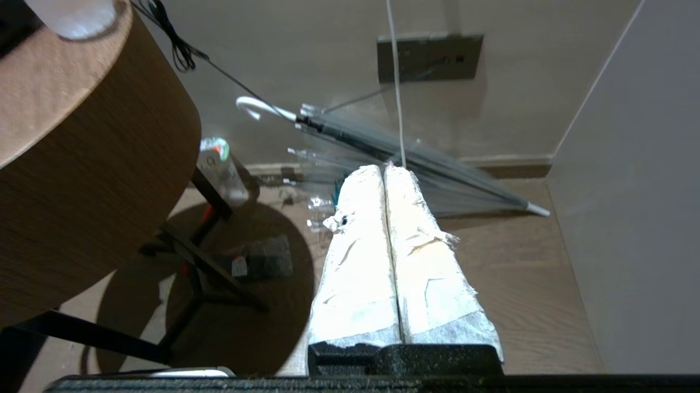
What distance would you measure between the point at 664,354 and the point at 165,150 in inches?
28.61

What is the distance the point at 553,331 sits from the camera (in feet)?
2.345

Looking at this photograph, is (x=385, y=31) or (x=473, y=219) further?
(x=473, y=219)

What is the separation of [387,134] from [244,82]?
300mm

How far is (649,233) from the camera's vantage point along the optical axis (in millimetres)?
520

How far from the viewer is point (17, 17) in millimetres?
360

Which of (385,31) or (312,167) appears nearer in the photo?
(385,31)

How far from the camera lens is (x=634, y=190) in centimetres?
55.3

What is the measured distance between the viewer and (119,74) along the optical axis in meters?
0.321

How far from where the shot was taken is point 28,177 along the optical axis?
0.889 feet

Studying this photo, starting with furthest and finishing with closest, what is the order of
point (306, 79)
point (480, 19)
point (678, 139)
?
1. point (306, 79)
2. point (480, 19)
3. point (678, 139)

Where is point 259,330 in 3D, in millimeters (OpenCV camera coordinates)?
(-195, 291, 770)

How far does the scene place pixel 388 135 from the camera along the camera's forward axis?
2.346ft

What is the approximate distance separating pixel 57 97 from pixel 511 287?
82.0 cm

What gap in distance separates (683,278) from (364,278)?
0.599 metres

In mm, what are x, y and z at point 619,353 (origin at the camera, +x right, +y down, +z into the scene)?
(481, 277, 611)

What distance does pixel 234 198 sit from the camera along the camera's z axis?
37.30 inches

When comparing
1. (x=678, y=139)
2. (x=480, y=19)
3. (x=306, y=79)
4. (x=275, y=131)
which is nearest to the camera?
(x=678, y=139)

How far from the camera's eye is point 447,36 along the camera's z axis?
1.912 ft

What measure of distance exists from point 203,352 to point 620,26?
99.3 cm

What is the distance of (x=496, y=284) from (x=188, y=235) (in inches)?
30.46

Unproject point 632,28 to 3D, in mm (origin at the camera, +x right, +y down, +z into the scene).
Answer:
(447, -266, 543)

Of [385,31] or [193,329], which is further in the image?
[193,329]
